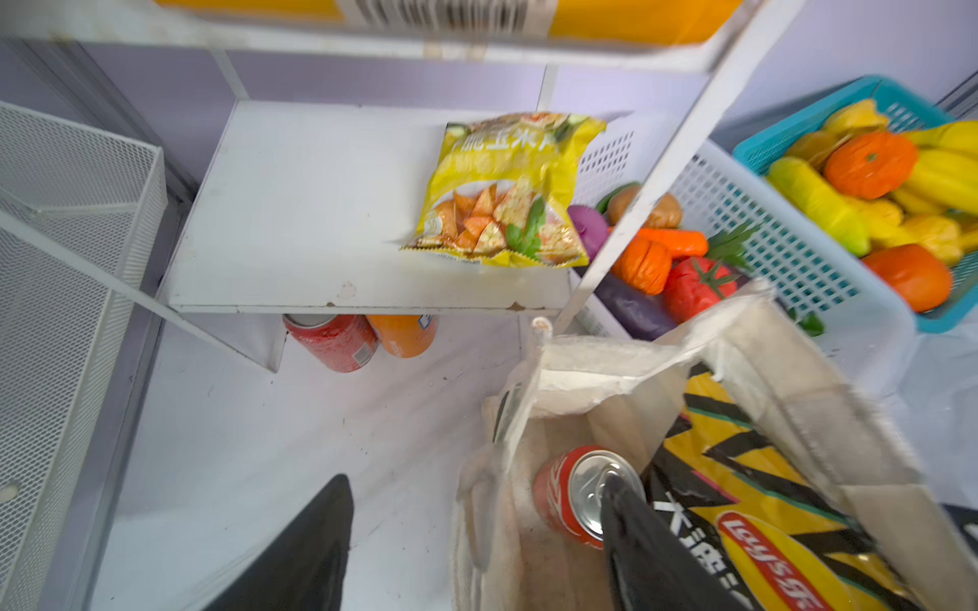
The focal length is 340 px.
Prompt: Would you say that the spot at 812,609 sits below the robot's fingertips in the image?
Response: Yep.

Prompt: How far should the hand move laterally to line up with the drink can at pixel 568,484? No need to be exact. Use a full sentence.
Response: Relative to the jaws, the side-to-side position of the drink can at pixel 568,484 is 7 cm to the right.

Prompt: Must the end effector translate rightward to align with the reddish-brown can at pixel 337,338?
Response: Nope

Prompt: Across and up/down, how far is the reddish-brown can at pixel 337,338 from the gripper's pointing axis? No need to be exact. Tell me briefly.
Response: Go 12 cm to the left and 7 cm down.

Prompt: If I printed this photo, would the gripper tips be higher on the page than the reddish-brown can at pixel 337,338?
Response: Nope.

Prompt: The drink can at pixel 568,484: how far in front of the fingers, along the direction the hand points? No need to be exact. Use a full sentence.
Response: Looking down the gripper's axis, the fingertips are behind the drink can at pixel 568,484 by 10 cm.

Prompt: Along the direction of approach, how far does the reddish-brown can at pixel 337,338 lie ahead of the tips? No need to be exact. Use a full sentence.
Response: Along the gripper's pointing direction, the reddish-brown can at pixel 337,338 lies ahead of the fingertips by 19 cm.

